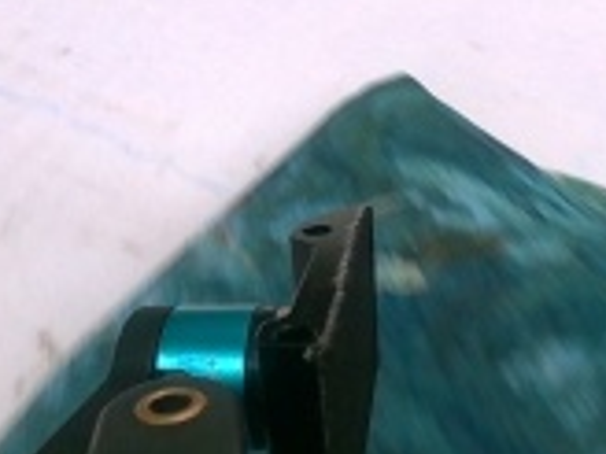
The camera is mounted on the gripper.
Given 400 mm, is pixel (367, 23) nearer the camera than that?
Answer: yes
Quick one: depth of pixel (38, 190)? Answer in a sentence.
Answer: Pixel (38, 190) lies at roughly 222 mm from the camera.
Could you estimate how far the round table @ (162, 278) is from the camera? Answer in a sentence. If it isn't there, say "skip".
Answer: skip
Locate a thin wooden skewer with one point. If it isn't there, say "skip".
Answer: skip
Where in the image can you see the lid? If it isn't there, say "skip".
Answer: skip
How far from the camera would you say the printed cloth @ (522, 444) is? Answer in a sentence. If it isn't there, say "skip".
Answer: The camera is separated from the printed cloth @ (522, 444) by 158 mm.
